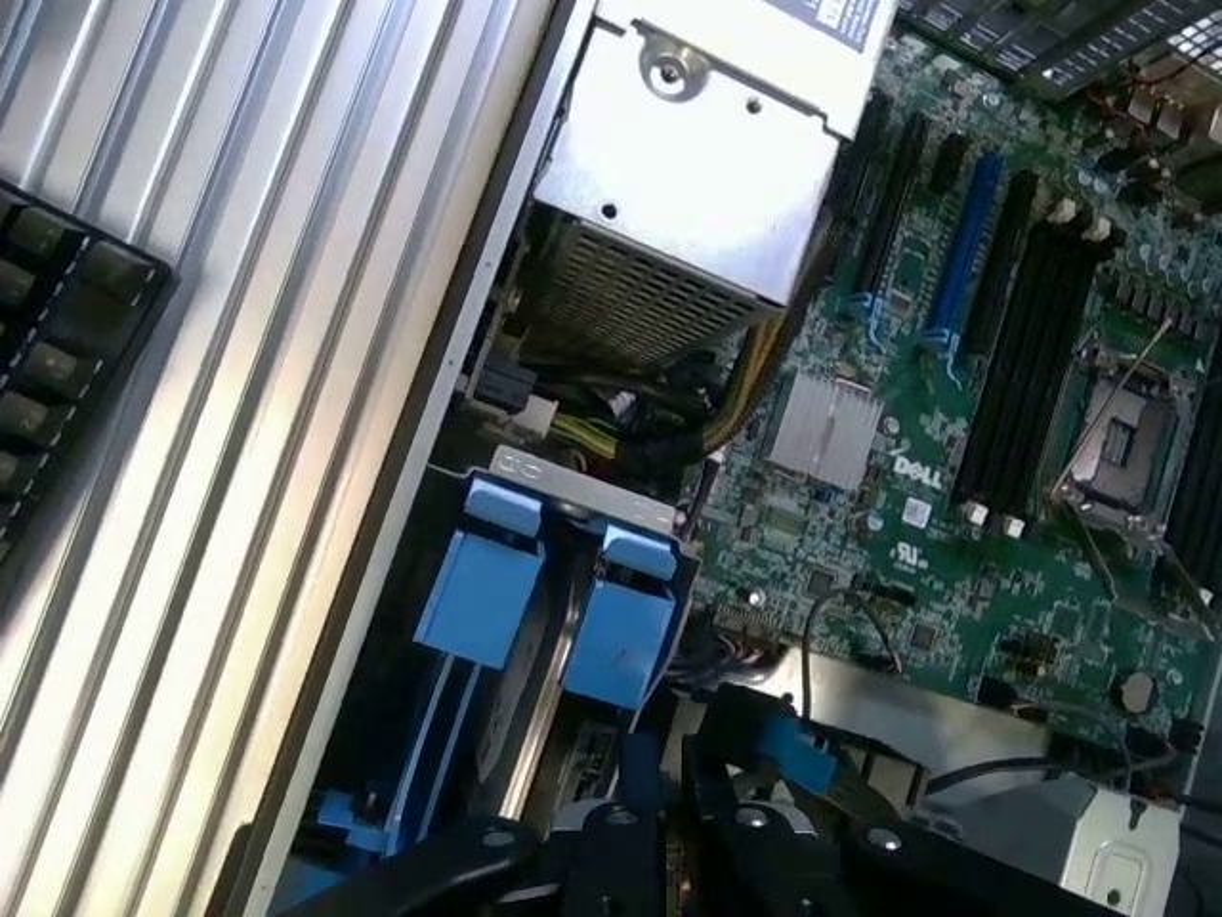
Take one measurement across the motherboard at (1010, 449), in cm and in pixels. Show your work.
Actual span ~ 27.6 cm
Edges: (927, 689), (1118, 142)
Span in the image = sqrt((1118 - 927)**2 + (689 - 142)**2) = 579 px
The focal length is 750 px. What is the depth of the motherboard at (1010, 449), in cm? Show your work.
Depth = focal length * actual span / span in the image = 750 * 27.6 / 579 = 35.8 cm
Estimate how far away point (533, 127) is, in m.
0.153
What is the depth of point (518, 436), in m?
0.234
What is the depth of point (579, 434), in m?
0.233
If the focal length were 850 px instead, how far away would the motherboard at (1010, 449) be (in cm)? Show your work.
Depth = focal length * actual span / span in the image = 850 * 27.6 / 579 = 40.5 cm
